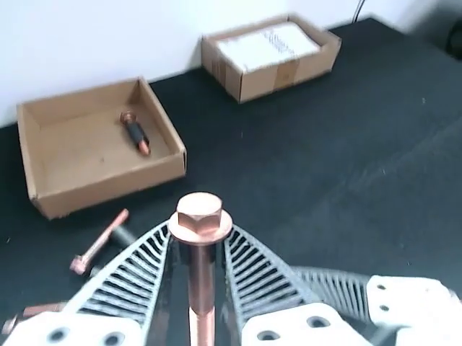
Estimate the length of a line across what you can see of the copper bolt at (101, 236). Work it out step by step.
Actual span ≈ 7.7 cm
Endpoints: (74, 271), (122, 210)
Span in the image = √((122 − 74)² + (271 − 210)²) = 78 px
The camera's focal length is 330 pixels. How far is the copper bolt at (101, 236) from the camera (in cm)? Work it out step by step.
Depth = focal length × actual span ÷ span in the image = 330 × 7.7 ÷ 78 = 32.6 cm
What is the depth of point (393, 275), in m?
0.335
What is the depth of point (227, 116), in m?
0.459
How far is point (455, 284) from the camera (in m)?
0.335
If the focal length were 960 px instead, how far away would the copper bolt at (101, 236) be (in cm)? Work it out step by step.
Depth = focal length × actual span ÷ span in the image = 960 × 7.7 ÷ 78 = 94.8 cm
